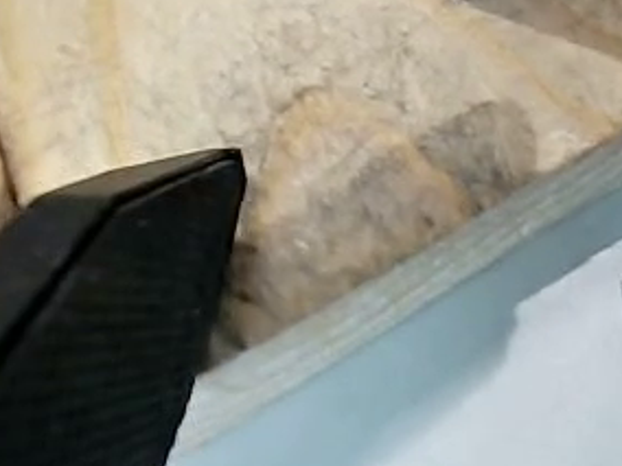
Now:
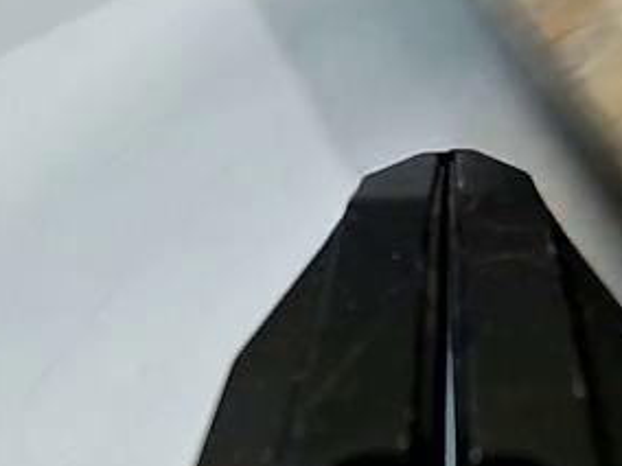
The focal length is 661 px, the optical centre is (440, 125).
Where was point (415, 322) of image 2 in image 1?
on the gripper
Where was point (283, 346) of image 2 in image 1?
on the gripper
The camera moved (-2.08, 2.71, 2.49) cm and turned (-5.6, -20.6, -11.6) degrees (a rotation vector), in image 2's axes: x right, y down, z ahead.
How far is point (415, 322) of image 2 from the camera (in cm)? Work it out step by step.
Same point in image 1: it moves with the camera, so can't triangulate
Depth ≈ 6.2 cm
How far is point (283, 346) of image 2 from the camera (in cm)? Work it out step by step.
Same point in image 1: it moves with the camera, so can't triangulate
Depth ≈ 6.2 cm
